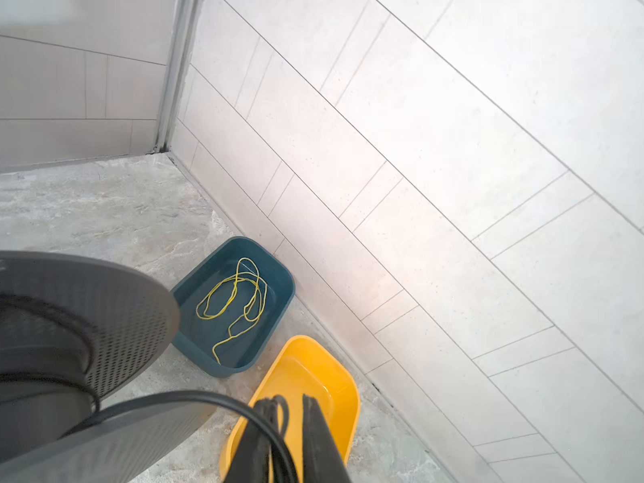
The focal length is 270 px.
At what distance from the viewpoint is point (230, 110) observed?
1.884 feet

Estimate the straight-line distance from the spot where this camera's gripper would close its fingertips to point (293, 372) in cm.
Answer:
43.3

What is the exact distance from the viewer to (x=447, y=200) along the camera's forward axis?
45.0cm

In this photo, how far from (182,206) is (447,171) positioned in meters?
0.51

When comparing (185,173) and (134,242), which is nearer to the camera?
(134,242)

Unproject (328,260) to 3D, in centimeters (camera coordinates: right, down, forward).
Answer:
(0.8, 4.1, 58.0)

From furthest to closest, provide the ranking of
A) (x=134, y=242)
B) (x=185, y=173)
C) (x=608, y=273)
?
1. (x=185, y=173)
2. (x=134, y=242)
3. (x=608, y=273)

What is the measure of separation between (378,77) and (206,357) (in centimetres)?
46.0

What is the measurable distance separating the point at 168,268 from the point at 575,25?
61.9 centimetres

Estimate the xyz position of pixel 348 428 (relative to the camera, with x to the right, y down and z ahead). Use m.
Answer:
(0.041, 0.284, 0.430)

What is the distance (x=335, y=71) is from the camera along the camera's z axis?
46.3cm

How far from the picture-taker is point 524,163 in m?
0.40

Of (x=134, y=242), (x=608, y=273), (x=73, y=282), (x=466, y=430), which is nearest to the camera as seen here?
(x=73, y=282)

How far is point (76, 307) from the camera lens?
0.11 metres

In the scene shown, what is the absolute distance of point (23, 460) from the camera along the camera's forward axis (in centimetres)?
5.8

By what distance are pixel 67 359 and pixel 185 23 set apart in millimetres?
630

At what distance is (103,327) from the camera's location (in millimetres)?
128

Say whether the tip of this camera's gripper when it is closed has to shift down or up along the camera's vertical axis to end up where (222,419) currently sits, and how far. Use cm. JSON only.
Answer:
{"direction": "down", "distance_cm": 19.3}

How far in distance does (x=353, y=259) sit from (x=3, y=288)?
0.50m

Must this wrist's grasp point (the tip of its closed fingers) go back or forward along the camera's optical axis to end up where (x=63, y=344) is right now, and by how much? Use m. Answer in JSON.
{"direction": "forward", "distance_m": 0.027}

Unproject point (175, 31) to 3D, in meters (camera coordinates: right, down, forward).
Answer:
(-0.299, -0.396, 0.539)

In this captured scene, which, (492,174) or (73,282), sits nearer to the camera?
(73,282)

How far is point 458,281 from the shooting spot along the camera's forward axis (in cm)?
47.9

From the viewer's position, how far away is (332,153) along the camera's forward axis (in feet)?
1.67

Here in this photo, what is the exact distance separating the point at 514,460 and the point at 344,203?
1.780ft

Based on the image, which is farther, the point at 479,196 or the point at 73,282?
the point at 479,196

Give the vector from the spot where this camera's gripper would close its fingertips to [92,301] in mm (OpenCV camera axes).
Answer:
(-95, -30, 24)
